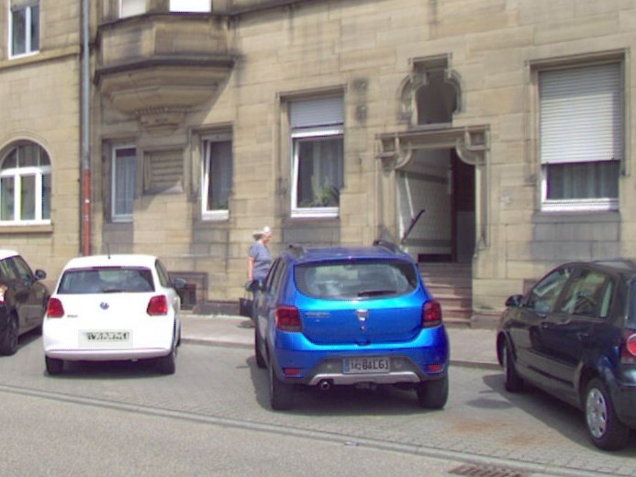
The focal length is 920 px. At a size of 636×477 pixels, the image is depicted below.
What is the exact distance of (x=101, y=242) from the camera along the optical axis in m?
18.4

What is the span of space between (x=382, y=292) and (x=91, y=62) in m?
11.6

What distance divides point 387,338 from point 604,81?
6882mm

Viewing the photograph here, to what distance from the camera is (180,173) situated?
57.6ft

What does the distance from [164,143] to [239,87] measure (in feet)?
6.35

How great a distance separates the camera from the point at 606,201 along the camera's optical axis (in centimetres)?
1416

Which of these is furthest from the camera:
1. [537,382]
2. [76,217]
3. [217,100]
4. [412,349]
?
[76,217]

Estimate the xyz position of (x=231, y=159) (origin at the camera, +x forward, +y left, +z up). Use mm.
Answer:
(17691, 1680, 1480)

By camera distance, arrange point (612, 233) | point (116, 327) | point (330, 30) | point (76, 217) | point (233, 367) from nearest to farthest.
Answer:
point (116, 327), point (233, 367), point (612, 233), point (330, 30), point (76, 217)

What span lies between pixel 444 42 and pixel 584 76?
204cm

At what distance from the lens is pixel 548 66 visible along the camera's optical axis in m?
14.3

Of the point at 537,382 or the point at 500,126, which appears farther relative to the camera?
the point at 500,126

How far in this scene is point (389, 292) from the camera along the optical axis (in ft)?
29.5

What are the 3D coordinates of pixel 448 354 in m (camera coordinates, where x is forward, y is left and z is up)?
(9.10, -1.16, -1.06)

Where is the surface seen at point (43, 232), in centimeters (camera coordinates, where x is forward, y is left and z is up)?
(1903, 586, 12)

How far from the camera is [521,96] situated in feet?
47.2

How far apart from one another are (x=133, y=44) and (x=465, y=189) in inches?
263

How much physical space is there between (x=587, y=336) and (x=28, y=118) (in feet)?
47.2

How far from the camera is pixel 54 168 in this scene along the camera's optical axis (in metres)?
19.0

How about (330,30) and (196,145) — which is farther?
(196,145)

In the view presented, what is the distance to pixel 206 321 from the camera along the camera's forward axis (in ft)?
54.8

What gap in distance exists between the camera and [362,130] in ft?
51.1

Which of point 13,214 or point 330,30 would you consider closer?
point 330,30
